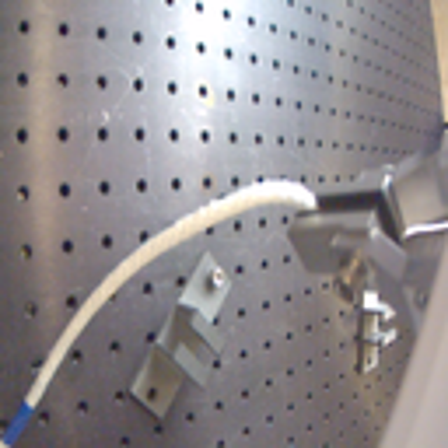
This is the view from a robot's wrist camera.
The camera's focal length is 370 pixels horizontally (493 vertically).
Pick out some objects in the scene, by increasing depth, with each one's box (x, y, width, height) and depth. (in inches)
1. metal bracket: [130, 252, 101, 168]; 8.5 in
2. metal bracket: [357, 290, 42, 84]; 14.4 in

